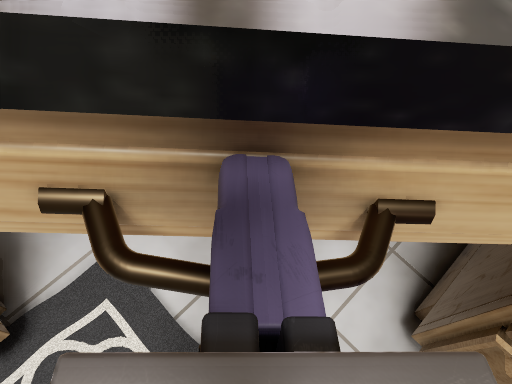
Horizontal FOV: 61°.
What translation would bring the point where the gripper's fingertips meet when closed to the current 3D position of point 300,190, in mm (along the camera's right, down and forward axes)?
(15, 4, 10)

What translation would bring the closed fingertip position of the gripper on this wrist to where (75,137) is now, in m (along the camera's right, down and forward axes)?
(-0.048, -0.010, -0.014)

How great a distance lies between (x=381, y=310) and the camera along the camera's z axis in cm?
82.3

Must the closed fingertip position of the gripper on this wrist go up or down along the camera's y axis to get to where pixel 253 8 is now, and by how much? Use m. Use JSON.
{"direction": "up", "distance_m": 0.021}

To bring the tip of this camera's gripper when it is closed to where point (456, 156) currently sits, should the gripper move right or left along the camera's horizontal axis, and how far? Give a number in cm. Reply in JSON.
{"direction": "right", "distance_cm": 5.9}

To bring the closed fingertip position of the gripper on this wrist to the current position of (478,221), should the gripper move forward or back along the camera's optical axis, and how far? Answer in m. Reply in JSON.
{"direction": "forward", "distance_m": 0.036}

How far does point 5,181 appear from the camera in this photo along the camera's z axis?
13.3cm

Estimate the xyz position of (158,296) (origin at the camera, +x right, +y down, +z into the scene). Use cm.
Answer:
(-17.9, 19.2, 79.6)

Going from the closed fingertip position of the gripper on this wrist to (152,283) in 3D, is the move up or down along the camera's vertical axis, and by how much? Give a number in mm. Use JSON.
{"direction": "down", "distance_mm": 32}

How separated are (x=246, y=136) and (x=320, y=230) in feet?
0.258

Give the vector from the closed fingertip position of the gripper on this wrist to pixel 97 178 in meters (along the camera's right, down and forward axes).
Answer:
(-0.047, 0.001, 0.001)

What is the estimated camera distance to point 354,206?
0.152 metres

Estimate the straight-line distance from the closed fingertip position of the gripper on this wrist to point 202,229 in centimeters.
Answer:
5.8

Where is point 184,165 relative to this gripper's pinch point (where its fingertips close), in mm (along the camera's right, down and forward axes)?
(-20, -3, -6)

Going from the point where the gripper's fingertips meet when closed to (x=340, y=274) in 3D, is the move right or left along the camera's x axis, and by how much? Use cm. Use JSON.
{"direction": "right", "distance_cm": 2.7}

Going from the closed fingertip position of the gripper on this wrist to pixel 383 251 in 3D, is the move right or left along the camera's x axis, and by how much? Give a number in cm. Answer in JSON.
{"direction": "right", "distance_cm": 4.2}

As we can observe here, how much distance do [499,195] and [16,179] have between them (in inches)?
6.09

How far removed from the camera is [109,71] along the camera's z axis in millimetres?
68

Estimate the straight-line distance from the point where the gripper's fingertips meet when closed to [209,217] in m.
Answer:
0.037

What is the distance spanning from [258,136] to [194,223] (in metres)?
0.061
